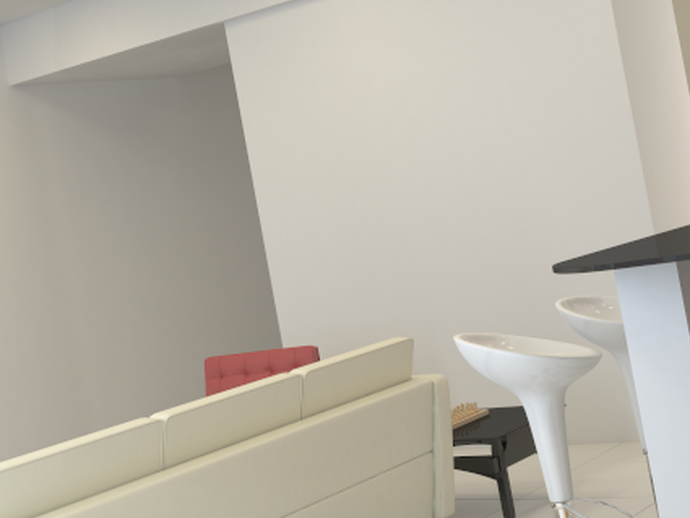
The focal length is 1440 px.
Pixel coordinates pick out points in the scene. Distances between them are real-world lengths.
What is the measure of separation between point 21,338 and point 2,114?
1.58 m

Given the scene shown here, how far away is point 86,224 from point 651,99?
4422mm

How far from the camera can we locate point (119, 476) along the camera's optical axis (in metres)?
4.51

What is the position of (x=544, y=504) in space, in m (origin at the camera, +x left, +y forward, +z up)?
(-0.89, 6.71, -1.11)

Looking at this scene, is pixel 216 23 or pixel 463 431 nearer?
pixel 463 431

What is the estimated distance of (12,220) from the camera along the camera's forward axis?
9852 mm

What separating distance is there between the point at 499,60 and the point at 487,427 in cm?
237

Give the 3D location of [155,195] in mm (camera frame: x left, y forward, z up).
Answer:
(1479, 11118, 493)

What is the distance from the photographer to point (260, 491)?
499 centimetres

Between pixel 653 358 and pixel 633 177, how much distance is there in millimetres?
3401

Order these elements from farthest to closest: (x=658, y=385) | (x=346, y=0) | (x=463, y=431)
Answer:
1. (x=346, y=0)
2. (x=463, y=431)
3. (x=658, y=385)

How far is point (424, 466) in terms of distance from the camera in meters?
5.92

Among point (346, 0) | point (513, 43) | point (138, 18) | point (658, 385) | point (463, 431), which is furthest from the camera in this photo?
point (138, 18)

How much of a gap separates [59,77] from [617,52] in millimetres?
4212

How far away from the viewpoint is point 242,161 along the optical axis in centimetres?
1208

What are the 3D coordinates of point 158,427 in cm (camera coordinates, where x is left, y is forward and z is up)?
(60, 464, -55)

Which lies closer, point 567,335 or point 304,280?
point 567,335

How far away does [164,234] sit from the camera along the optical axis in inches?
439

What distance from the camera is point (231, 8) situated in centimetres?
882

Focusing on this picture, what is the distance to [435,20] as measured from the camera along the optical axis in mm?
8148

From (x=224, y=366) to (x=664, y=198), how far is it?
8.12 feet

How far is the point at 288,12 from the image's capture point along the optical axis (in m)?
8.69

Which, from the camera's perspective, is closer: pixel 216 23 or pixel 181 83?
pixel 216 23
